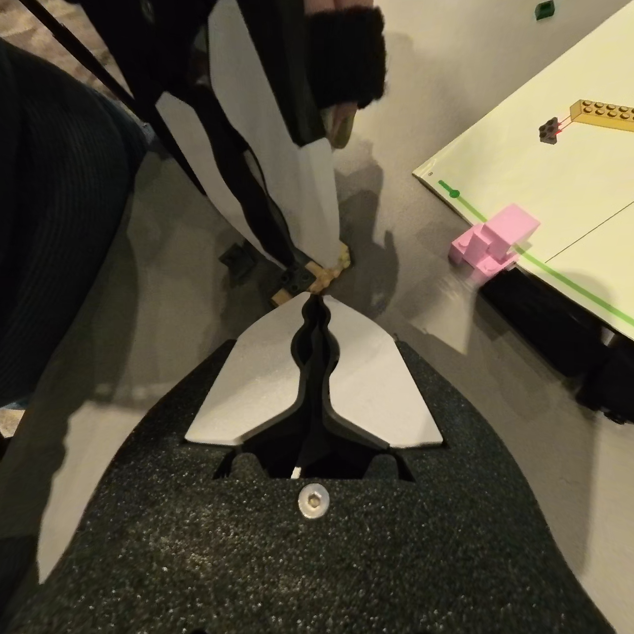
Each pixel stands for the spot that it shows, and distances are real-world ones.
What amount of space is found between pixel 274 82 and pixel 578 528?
187mm

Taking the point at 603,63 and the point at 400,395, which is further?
the point at 603,63

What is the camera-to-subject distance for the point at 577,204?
0.125 meters

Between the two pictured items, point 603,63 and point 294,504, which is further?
point 603,63

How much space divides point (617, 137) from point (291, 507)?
206 millimetres

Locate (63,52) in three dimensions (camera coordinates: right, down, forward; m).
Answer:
(-1.822, -1.905, 1.912)

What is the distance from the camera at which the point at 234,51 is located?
7.9 centimetres

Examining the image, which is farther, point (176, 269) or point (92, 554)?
point (176, 269)

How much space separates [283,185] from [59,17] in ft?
11.220

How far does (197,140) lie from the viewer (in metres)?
0.114

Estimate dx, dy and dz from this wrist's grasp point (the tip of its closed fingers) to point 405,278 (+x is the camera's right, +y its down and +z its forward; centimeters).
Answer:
(4.7, -1.1, 0.1)

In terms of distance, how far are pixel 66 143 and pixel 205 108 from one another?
17.6cm

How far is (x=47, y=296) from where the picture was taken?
0.201 meters

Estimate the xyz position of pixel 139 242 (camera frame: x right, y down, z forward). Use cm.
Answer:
(-14.5, -6.1, 21.8)

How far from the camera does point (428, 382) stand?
7.9 cm

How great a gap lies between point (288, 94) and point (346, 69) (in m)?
0.026

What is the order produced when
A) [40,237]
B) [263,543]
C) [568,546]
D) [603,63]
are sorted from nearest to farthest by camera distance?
[263,543] → [568,546] → [603,63] → [40,237]

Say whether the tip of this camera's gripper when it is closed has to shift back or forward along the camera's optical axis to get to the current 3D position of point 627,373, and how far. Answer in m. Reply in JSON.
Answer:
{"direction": "back", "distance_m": 0.042}

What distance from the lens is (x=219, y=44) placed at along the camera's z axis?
8.0cm

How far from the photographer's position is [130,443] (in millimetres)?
62

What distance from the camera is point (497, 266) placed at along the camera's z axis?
0.389 ft

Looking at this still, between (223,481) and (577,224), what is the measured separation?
17.3 centimetres

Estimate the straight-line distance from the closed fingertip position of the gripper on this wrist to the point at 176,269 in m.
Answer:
0.121

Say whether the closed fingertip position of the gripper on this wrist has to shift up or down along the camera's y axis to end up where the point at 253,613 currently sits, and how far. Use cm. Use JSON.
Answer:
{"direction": "down", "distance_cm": 5.2}

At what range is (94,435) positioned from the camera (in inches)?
7.23

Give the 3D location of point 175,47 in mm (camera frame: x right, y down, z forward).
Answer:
(-51, -97, 95)

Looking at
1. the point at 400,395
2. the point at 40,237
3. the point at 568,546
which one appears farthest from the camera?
the point at 40,237
